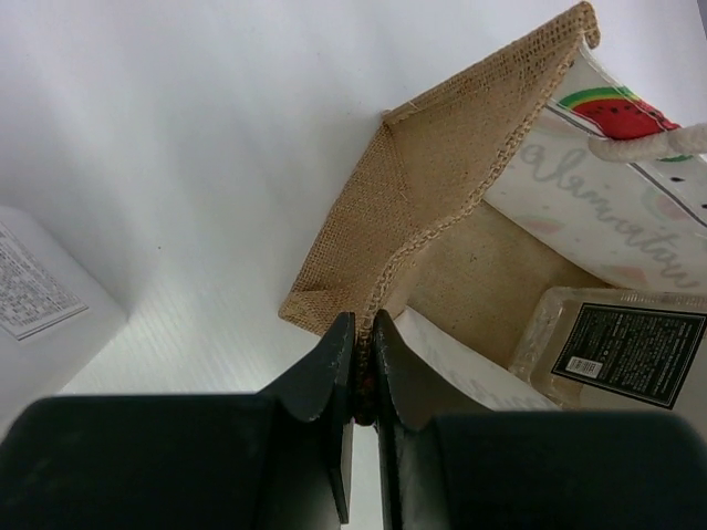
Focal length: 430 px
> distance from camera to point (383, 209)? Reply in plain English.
From the lens, point (383, 209) is about 20.6 centimeters away.
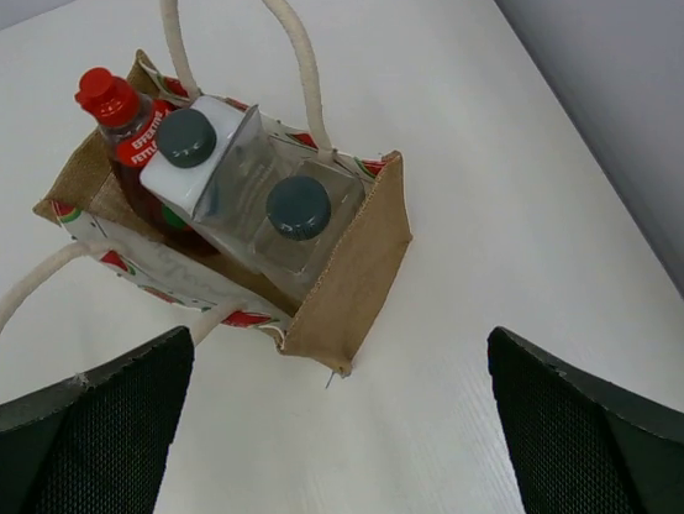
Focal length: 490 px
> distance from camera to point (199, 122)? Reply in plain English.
From the lens, point (199, 122) is about 29.8 centimeters away.
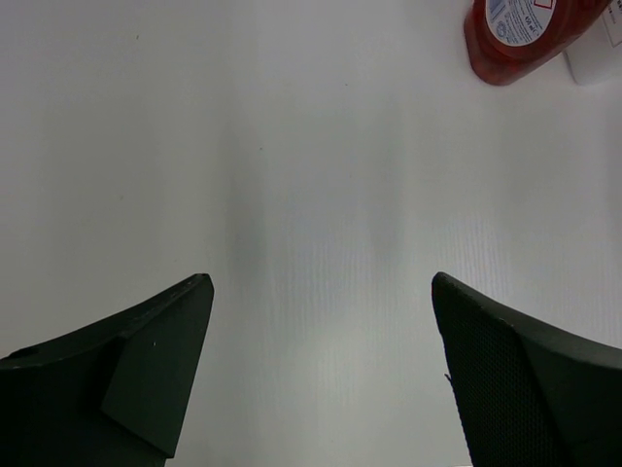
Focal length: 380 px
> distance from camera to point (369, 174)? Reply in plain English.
From the lens, point (369, 174) is about 34.8 centimeters away.
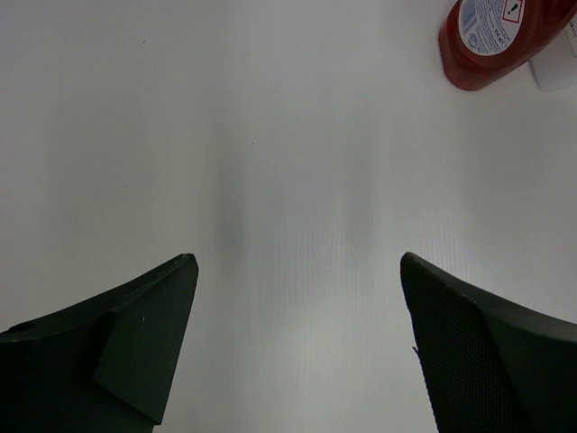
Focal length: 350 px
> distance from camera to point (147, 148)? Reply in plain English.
From the lens, point (147, 148) is about 35.5 centimeters away.
